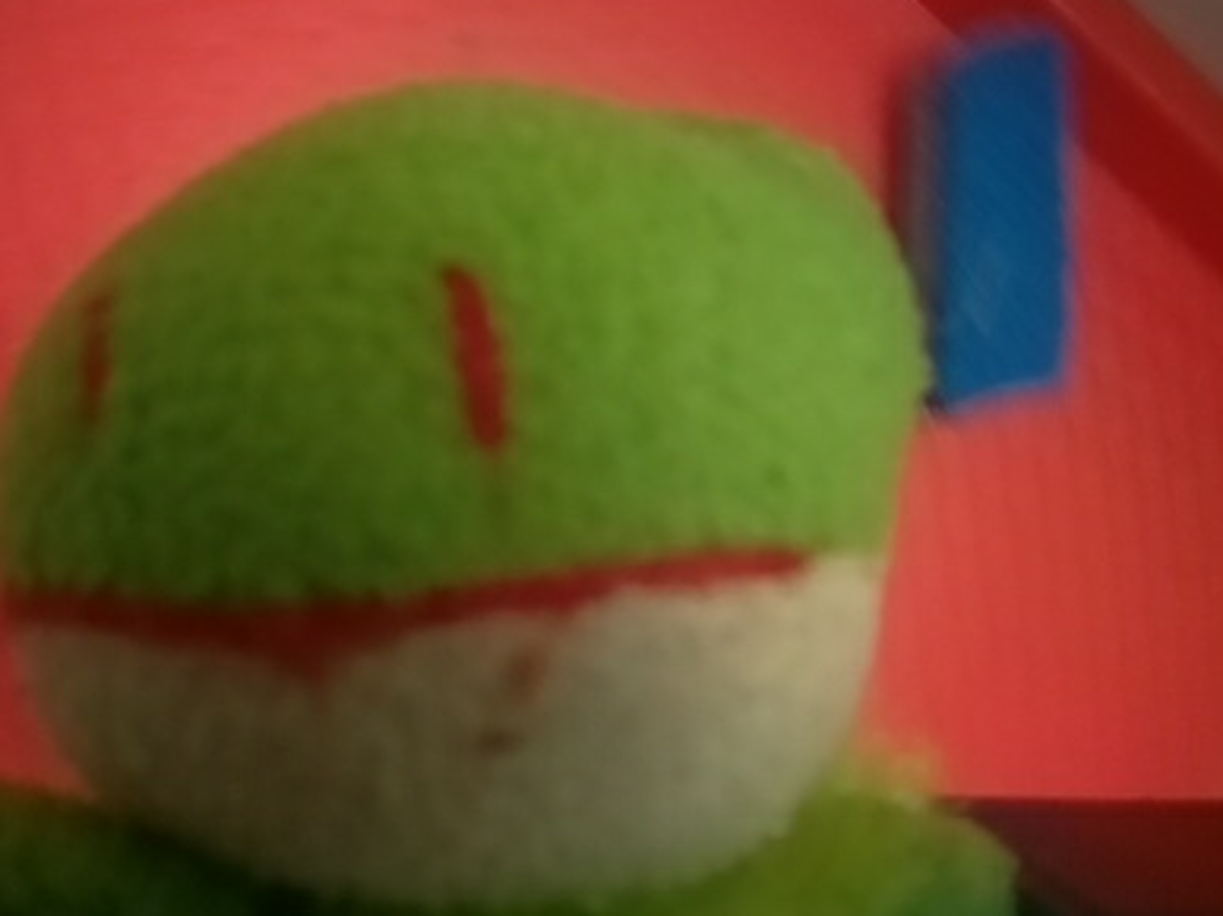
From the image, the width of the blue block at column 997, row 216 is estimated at 3.5 centimeters.
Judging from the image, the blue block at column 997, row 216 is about 7.7 centimeters long.
